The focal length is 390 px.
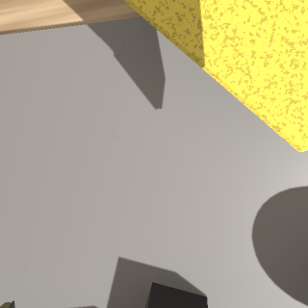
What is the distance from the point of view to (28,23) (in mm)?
196

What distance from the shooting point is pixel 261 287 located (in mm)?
236

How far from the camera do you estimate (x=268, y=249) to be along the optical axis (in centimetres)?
22.6

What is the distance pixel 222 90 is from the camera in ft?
0.643

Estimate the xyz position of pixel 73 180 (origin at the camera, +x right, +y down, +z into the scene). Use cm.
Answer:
(-4.6, 1.5, 22.3)

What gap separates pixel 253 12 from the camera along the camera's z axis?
6.05 inches

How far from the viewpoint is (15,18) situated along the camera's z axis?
0.195 meters

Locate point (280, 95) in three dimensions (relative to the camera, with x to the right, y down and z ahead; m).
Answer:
(0.051, -0.023, 0.164)

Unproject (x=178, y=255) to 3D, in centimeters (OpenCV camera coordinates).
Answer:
(1.5, 6.1, 23.4)

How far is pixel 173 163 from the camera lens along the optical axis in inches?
8.38

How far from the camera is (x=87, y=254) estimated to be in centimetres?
24.2

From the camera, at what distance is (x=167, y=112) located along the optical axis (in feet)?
0.665
